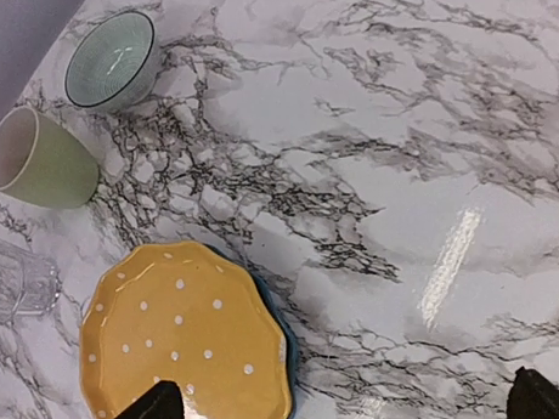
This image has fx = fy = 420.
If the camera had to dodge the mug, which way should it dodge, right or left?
Right

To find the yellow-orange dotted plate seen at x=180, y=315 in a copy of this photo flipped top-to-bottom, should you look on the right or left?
Left

